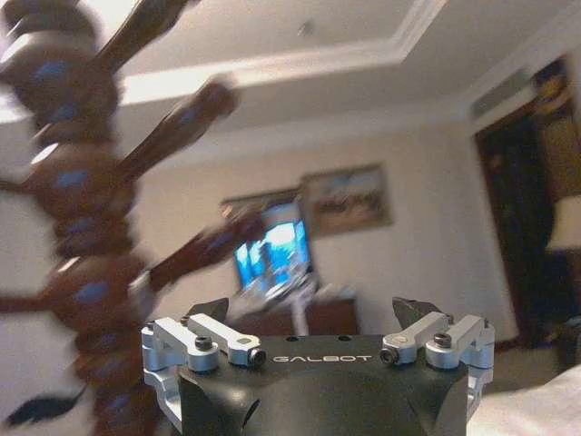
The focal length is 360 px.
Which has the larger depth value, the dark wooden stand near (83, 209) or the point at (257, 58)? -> the point at (257, 58)
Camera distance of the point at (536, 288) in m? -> 3.30 m
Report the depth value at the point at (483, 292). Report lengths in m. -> 3.45 m
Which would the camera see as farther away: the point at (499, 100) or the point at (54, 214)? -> the point at (499, 100)
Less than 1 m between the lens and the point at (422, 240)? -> nope
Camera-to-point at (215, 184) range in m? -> 3.38 m
